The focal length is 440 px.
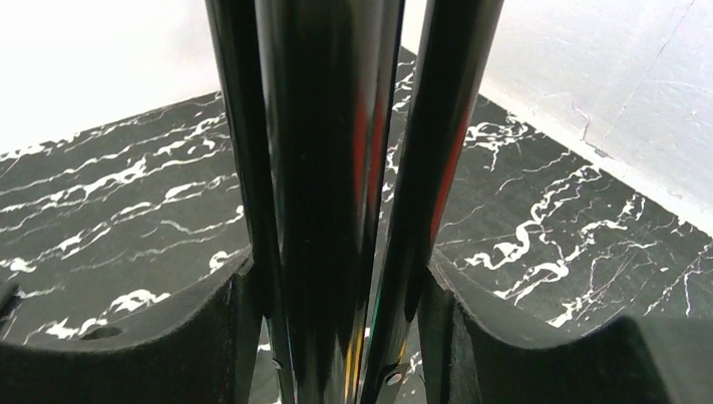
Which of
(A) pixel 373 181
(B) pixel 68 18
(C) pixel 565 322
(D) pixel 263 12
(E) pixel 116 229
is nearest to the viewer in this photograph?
(D) pixel 263 12

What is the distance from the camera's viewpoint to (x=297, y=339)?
0.12m

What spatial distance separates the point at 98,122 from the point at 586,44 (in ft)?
1.88

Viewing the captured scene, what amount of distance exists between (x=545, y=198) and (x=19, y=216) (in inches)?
20.29

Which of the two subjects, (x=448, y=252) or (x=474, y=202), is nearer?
(x=448, y=252)

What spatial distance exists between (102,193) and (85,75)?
158 millimetres

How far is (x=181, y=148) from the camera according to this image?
0.48 metres

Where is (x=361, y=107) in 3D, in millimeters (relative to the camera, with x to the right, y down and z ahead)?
(1, -17, 79)

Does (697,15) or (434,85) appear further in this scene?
(697,15)

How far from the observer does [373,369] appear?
14.5 centimetres

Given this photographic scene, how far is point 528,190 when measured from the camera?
0.47 metres

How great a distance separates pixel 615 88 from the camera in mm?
491

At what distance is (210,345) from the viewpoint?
0.300 feet

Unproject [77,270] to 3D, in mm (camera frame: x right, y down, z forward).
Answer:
(-230, 56, 360)

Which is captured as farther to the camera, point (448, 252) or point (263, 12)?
point (448, 252)

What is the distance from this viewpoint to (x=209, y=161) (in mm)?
467

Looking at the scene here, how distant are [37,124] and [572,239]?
577 millimetres

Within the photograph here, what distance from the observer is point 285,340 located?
4.98 inches

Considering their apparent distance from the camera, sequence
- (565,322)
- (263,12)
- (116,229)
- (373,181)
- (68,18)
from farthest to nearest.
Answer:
(68,18) → (116,229) → (565,322) → (373,181) → (263,12)

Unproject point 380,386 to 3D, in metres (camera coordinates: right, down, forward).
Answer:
(0.008, 0.064, 0.149)

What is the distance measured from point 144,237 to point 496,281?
31.6cm

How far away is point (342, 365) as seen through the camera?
4.94 inches

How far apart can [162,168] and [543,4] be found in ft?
1.58
